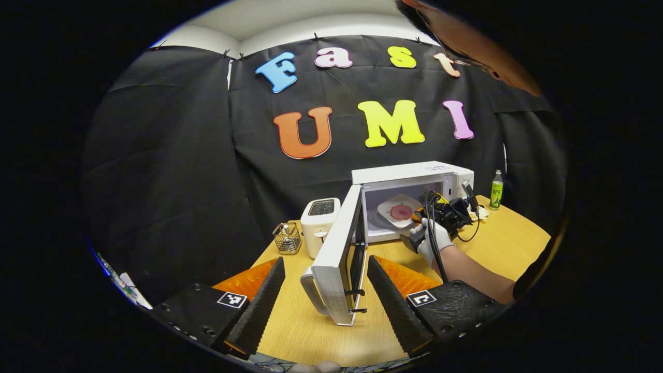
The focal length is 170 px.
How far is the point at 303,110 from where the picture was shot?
74.5 cm

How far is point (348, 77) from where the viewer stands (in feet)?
2.274

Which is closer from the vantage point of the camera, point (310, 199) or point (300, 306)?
point (300, 306)

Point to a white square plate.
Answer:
[399, 211]

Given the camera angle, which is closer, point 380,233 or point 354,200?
point 354,200

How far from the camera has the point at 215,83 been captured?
22.53 inches

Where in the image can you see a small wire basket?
(287,237)

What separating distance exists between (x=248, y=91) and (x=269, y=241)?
1.015 meters

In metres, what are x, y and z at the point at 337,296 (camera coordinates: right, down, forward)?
(0.008, 0.138, 0.151)

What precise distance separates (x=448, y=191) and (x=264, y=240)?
3.083 feet

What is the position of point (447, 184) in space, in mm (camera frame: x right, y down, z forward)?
(359, -16, 413)

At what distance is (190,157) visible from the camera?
0.531 meters

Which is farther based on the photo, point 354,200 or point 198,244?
point 198,244

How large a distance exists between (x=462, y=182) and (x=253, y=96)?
1061 millimetres

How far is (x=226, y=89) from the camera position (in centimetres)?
65.5

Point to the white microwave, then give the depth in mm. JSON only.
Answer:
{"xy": [414, 173], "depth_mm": 442}

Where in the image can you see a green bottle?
[496,189]

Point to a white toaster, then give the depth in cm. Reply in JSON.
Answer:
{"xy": [320, 217], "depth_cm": 44.2}

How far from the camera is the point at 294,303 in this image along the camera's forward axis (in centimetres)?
29.1

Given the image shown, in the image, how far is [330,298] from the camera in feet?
0.501

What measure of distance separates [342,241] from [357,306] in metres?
0.232

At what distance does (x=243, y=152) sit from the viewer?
0.774 metres
